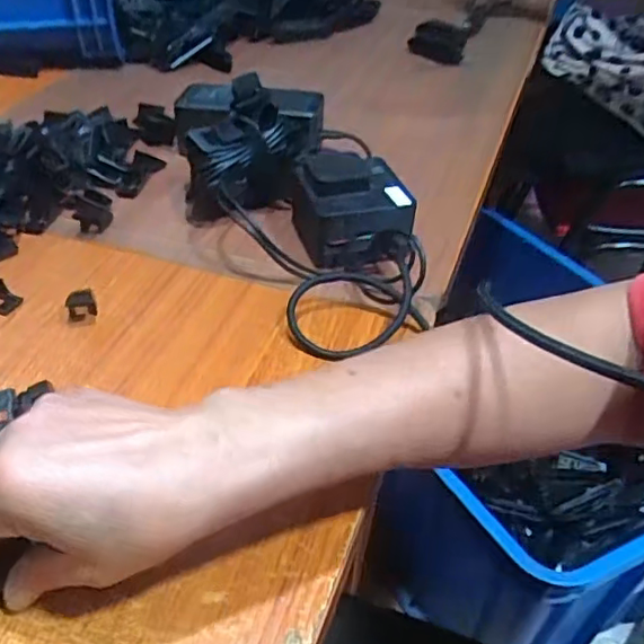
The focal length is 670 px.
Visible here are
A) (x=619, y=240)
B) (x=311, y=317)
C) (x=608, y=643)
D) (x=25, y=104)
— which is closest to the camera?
(x=311, y=317)

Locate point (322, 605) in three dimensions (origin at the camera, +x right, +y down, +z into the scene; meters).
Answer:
(0.000, 0.127, 0.295)

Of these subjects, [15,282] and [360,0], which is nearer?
[15,282]

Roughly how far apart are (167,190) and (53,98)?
0.32 m

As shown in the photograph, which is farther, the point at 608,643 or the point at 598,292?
the point at 608,643

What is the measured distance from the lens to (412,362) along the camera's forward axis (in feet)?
1.00

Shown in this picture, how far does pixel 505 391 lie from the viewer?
304 millimetres

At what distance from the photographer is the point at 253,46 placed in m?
0.88

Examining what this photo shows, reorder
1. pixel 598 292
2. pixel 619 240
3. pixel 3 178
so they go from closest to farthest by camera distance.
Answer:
pixel 598 292, pixel 3 178, pixel 619 240

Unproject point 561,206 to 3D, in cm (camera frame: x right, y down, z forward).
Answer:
(35.5, -17.1, 107.6)

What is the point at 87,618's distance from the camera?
0.28m

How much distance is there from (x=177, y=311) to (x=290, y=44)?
559 mm

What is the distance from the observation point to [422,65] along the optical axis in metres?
0.82

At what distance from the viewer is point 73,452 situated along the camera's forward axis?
0.24m

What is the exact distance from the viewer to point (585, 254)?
1.11 m

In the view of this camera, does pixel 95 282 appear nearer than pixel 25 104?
Yes

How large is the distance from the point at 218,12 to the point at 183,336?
2.073ft

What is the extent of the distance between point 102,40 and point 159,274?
1.461 ft

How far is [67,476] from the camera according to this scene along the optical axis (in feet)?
0.78

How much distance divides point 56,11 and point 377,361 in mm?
673

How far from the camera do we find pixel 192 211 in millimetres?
532

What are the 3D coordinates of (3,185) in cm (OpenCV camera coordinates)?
(-26.2, -11.3, 52.8)

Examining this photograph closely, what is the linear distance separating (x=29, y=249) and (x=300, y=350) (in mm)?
238
